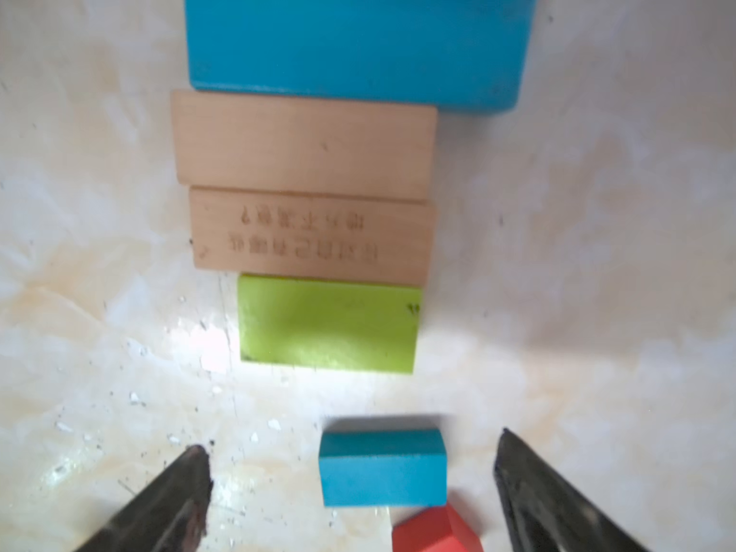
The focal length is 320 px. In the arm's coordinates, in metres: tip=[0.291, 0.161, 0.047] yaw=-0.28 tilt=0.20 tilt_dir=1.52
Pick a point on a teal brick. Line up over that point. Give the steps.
Teal brick: at (382, 467)
Where the gripper would land: (361, 386)
Error right in the picture ≈ 0.009 m
Error up in the picture ≈ -0.027 m
Picture right, in the arm's axes = (cos(yaw), sin(yaw)) = (cos(-0.28), sin(-0.28)) = (0.961, -0.276)
Picture up, in the arm's axes = (-sin(yaw), cos(yaw)) = (0.276, 0.961)
Move = error right * picture right + error up * picture up = 0.009 * (0.961, -0.276) + (-0.027) * (0.276, 0.961) = (0.001, -0.028) m
Target = tip + move = (0.291, 0.161) + (0.001, -0.028) = (0.292, 0.133) m
Distance to move = sqrt(0.001^2 + (-0.028)^2) = 0.028 m
Lined up before moving (within 0.02 m)? 0.028 >= 0.02, so no
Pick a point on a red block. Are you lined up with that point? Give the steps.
Red block: at (438, 545)
Where the gripper would land: (361, 386)
Error right in the picture ≈ 0.034 m
Error up in the picture ≈ -0.064 m
Picture right, in the arm's axes = (cos(yaw), sin(yaw)) = (cos(-0.28), sin(-0.28)) = (0.961, -0.276)
Picture up, in the arm's axes = (-sin(yaw), cos(yaw)) = (0.276, 0.961)
Move = error right * picture right + error up * picture up = 0.034 * (0.961, -0.276) + (-0.064) * (0.276, 0.961) = (0.015, -0.071) m
Target = tip + move = (0.291, 0.161) + (0.015, -0.071) = (0.306, 0.090) m
Distance to move = sqrt(0.015^2 + (-0.071)^2) = 0.073 m
Lined up (within 0.02 m)? 0.073 >= 0.02, so no
